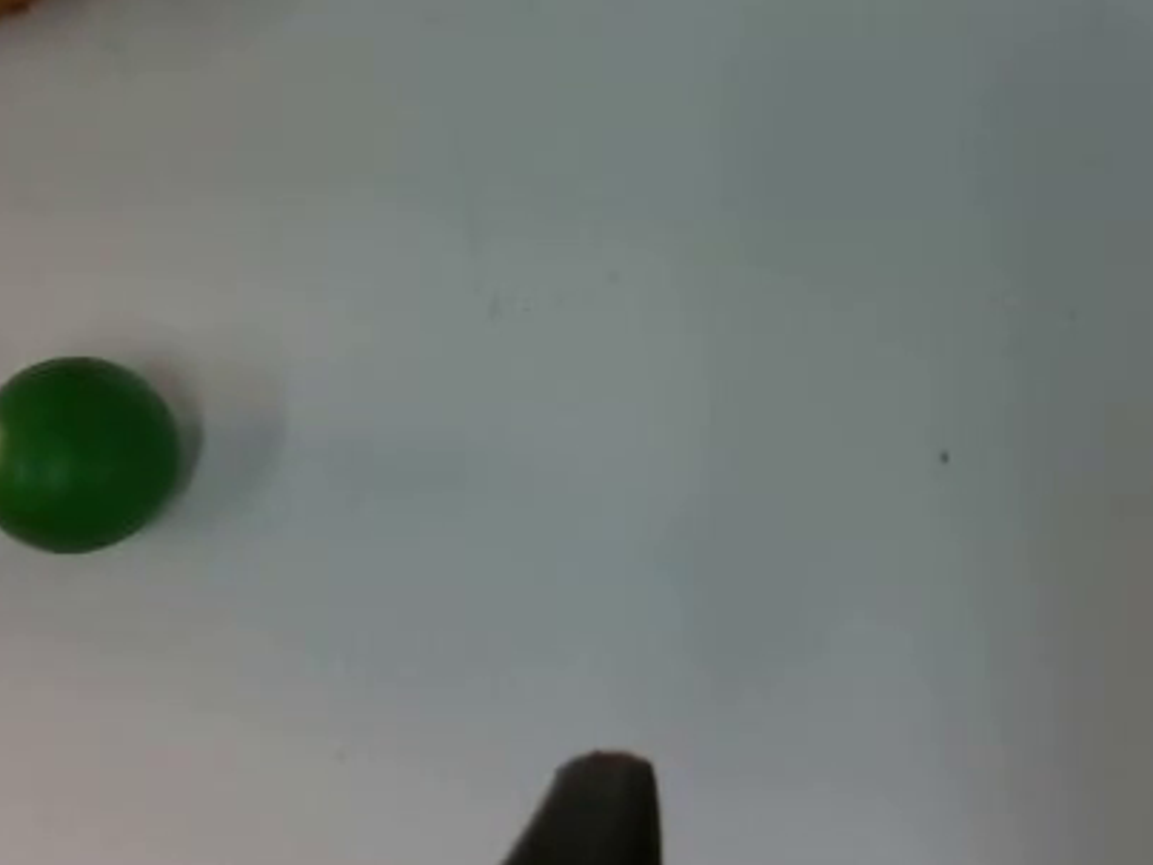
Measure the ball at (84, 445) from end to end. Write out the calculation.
Actual size ≈ 4.3 cm
Endpoints: (3, 527), (146, 384)
Apparent size = sqrt((146 - 3)^2 + (527 - 384)^2) = 202 px
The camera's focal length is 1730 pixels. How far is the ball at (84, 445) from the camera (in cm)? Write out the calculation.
Depth = focal length * actual size / apparent size = 1730 * 4.3 / 202 = 36.8 cm
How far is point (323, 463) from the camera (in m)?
0.415
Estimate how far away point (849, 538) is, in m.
0.397
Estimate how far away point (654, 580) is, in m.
0.400
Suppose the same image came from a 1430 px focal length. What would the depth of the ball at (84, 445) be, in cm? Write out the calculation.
Depth = focal length * actual size / apparent size = 1430 * 4.3 / 202 = 30.4 cm
